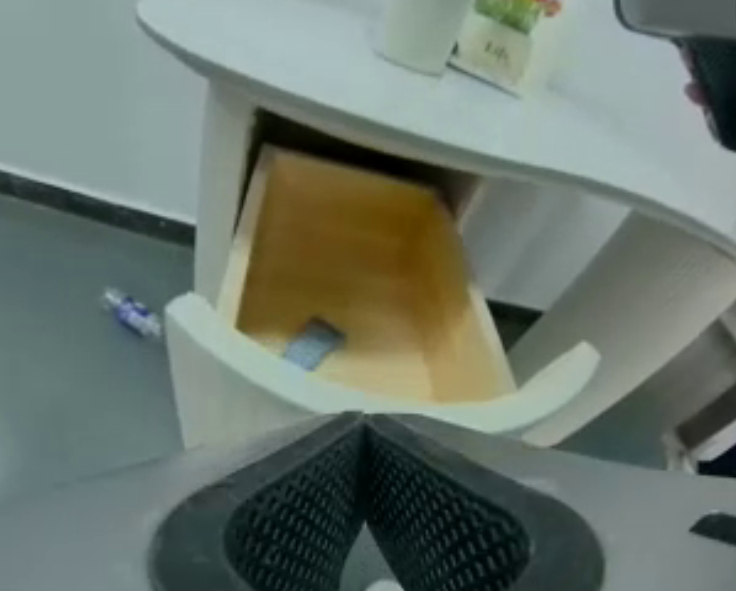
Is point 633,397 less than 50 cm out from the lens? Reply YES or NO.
NO
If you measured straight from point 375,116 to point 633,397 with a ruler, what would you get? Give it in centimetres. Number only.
160.9
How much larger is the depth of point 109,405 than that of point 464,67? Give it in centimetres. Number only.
30.0
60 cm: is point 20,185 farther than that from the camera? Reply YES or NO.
YES
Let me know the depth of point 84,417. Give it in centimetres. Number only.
69.2
